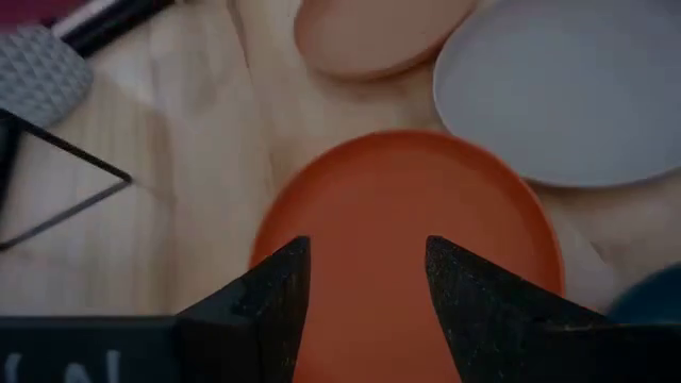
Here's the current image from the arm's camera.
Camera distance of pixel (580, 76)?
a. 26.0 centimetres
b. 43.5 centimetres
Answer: a
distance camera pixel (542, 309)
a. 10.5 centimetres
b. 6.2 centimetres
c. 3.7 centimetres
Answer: b
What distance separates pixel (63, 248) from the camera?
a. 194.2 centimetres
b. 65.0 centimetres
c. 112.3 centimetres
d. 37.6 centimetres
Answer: d
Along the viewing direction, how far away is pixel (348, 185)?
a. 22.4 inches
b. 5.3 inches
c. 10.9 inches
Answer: c
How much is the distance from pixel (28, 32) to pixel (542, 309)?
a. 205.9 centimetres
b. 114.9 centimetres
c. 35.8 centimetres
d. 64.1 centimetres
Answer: d
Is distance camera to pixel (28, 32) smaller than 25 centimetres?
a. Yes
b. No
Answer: b
